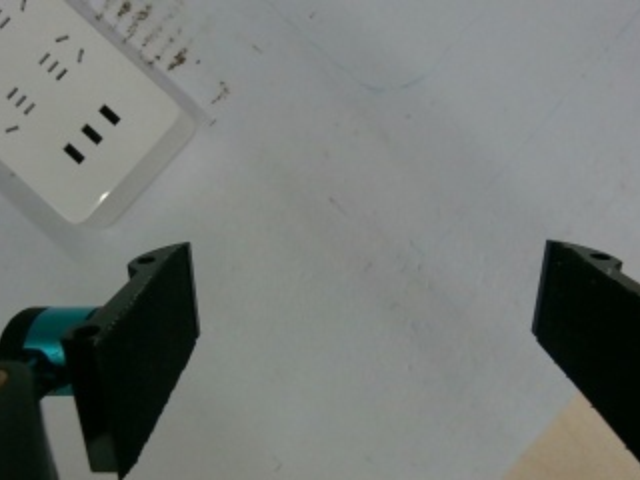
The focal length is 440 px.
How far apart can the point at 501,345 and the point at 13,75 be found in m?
0.310

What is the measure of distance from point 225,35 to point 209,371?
0.200 metres

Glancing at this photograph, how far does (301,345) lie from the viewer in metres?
0.254

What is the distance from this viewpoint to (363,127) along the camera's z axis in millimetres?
258

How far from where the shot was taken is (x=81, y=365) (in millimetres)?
64

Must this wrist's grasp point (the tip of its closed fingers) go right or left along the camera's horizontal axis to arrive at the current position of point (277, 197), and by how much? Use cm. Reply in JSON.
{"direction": "left", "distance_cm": 3.4}

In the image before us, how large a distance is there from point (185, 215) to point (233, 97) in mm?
76

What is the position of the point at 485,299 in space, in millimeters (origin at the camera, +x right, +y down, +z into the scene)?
(97, 35, 254)

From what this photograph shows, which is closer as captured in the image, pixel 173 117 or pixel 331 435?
pixel 173 117

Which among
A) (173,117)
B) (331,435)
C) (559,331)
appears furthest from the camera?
(331,435)

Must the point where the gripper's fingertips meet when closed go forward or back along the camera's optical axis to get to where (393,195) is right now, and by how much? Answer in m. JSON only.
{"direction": "forward", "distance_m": 0.144}

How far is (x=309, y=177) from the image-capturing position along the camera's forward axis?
0.257 meters

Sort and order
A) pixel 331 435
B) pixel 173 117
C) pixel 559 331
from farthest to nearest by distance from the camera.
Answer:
1. pixel 331 435
2. pixel 173 117
3. pixel 559 331

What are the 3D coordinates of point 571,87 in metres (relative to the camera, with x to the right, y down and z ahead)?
(0.150, -0.092, 0.259)

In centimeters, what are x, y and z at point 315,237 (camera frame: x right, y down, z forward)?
(-0.3, -0.2, 25.6)

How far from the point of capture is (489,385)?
253 mm

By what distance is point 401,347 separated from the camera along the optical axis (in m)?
0.254

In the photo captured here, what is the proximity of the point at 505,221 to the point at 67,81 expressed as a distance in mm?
256

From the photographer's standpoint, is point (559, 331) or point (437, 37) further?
point (437, 37)

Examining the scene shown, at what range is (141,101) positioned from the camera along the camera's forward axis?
230 millimetres

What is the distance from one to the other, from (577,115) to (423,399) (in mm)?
192

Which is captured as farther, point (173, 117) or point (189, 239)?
point (189, 239)

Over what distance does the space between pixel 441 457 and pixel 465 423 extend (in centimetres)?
2.4

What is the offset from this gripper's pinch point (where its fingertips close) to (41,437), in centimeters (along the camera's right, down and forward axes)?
(-4.1, 1.7, -6.2)

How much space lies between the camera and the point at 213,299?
256mm

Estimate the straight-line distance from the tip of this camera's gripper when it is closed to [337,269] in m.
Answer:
0.144

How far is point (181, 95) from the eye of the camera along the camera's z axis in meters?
0.259
